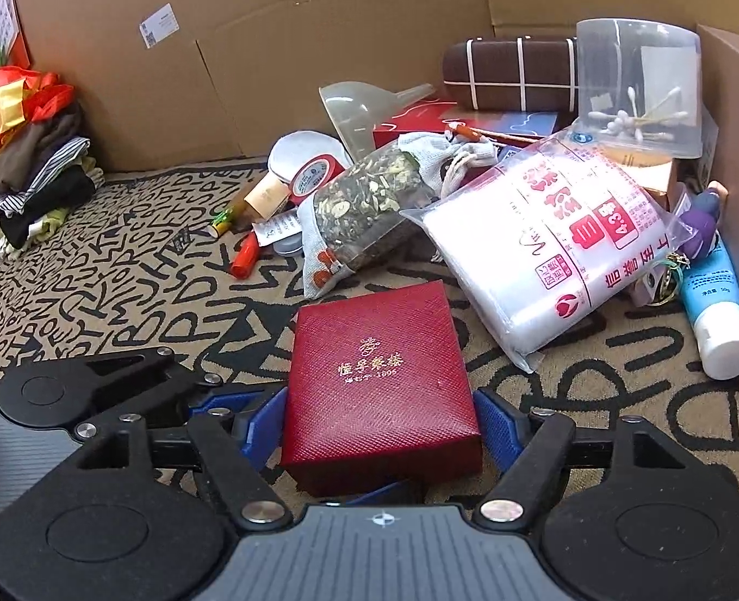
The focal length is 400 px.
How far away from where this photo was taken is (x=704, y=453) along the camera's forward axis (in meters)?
0.115

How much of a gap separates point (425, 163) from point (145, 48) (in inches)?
19.09

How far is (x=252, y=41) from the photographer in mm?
371

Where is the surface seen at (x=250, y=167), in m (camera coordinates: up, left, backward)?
(0.162, 0.147, -0.468)

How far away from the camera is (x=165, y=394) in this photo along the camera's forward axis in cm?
14.0

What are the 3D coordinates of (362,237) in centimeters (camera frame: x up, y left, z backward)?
(3.6, 0.4, -23.4)

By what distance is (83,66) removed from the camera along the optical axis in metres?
0.486

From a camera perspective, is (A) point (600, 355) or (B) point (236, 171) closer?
(A) point (600, 355)

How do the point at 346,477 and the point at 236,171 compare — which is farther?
the point at 236,171

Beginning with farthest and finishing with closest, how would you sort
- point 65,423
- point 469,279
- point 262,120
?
1. point 262,120
2. point 469,279
3. point 65,423

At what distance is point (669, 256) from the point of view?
0.162 meters

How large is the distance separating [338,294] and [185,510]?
0.646 ft

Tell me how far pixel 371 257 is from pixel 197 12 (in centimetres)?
39.1

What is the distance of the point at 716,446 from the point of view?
0.114m

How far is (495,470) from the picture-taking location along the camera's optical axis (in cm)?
13.1

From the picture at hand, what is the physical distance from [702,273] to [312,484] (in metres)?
0.209

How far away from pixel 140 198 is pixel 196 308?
0.339 metres

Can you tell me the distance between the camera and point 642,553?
4.0cm

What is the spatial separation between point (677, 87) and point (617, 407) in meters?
0.191

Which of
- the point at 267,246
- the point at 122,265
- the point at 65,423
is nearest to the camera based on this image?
the point at 65,423

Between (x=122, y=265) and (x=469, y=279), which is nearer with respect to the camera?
(x=469, y=279)

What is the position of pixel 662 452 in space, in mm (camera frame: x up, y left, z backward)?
(-33, -63, -67)

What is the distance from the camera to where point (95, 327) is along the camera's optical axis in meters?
0.297
